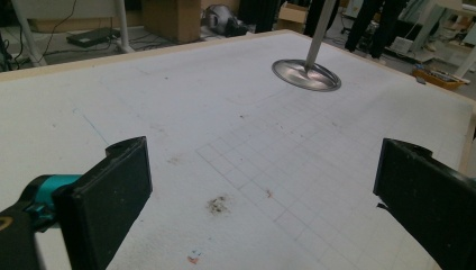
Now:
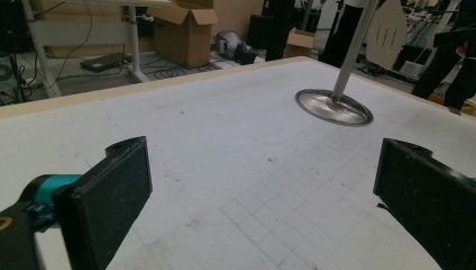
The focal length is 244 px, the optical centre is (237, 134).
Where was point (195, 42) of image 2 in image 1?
[185, 16]
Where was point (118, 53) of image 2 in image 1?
[106, 27]
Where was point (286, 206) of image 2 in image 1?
[251, 150]
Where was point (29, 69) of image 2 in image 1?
[15, 43]
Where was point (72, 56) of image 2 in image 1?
[58, 31]
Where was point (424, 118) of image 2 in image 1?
[389, 86]
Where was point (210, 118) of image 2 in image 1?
[192, 83]
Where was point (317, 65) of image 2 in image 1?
[298, 38]
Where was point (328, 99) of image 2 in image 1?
[301, 68]
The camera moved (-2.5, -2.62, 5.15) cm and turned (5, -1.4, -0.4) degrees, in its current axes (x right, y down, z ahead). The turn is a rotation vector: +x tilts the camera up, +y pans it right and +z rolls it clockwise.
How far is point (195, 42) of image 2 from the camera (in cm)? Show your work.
Match in image 1: (185, 16)
Lens distortion: small
Without the rotation = (185, 16) rotated by (-5, 1.4, 0.4) degrees = (194, 41)
Shift in x = 194 − 195 = -1 px, too small to triangulate
Depth by eye ≈ 209.4 cm
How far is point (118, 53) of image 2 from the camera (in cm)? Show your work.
Match in image 1: (106, 27)
Lens distortion: small
Without the rotation = (106, 27) rotated by (-5, 1.4, 0.4) degrees = (118, 52)
Shift in y = 52 − 53 = -1 px, too small to triangulate
Depth by eye ≈ 207.8 cm
